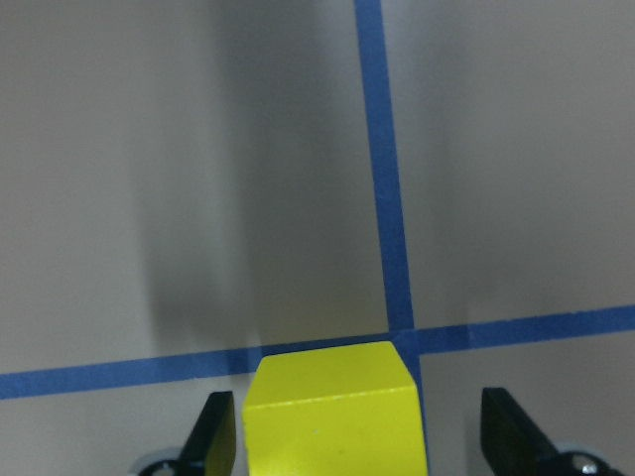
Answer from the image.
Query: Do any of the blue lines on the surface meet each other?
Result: Yes, they do
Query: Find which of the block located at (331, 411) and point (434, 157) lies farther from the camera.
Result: Point (434, 157).
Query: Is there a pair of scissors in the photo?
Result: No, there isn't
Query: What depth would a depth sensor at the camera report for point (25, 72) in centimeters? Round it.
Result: About 17 centimeters.
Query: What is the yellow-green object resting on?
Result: A pale surface with blue lines
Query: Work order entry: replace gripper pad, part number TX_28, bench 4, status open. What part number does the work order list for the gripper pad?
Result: The work order lists part number TX_28.
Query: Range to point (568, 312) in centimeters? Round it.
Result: About 18 centimeters.
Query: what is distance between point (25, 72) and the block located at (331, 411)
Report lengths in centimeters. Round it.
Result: About 16 centimeters.
